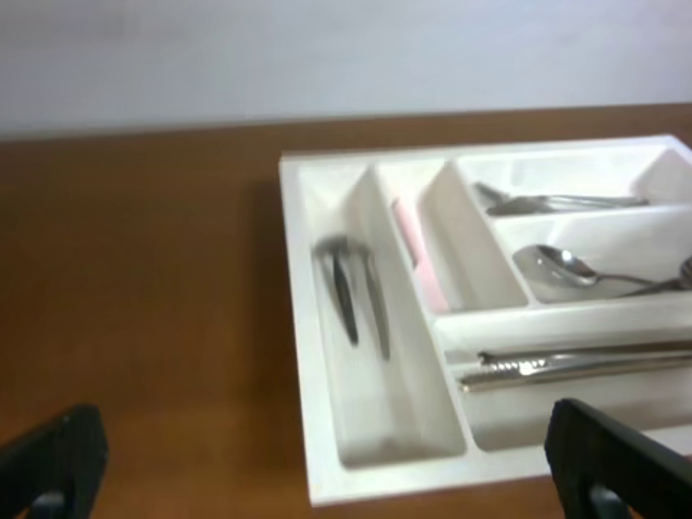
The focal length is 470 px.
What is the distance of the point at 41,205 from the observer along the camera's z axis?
0.483 m

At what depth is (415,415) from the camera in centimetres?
32.3

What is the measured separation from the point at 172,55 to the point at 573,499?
61.9 cm

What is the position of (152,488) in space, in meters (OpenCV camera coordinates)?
(-0.120, 0.142, 0.284)

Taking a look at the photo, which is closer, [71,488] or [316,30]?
[71,488]

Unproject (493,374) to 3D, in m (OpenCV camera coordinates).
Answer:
(0.107, 0.083, 0.341)

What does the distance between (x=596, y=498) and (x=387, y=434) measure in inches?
9.55

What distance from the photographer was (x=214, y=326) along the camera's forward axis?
37.6 cm

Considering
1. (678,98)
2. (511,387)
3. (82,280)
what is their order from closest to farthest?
(511,387)
(82,280)
(678,98)

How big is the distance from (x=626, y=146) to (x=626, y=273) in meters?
0.159

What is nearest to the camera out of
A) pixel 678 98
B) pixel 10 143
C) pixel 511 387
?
pixel 511 387

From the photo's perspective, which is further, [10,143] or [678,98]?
[678,98]

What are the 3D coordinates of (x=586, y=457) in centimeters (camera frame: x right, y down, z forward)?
(4.2, 3.5, 8.4)

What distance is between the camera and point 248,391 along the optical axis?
1.099 ft

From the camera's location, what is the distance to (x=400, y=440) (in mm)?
312

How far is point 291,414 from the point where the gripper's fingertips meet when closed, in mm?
242

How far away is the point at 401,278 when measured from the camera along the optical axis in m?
0.377

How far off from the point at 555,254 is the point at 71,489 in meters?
0.421

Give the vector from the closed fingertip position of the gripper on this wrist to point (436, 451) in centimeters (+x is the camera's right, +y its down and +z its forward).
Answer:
(6.1, 8.7, 20.0)

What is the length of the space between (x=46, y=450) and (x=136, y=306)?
339mm

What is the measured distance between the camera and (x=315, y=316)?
326 mm

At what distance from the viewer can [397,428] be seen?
318 millimetres

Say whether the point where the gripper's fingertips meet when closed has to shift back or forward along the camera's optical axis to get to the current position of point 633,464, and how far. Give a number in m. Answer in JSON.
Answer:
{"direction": "back", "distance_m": 0.024}

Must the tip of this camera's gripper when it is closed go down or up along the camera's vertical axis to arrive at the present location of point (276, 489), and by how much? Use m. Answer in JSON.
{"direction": "down", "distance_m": 0.109}

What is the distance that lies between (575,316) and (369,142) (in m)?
0.347

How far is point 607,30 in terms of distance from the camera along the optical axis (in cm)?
63.1

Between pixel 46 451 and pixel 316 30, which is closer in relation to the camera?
pixel 46 451
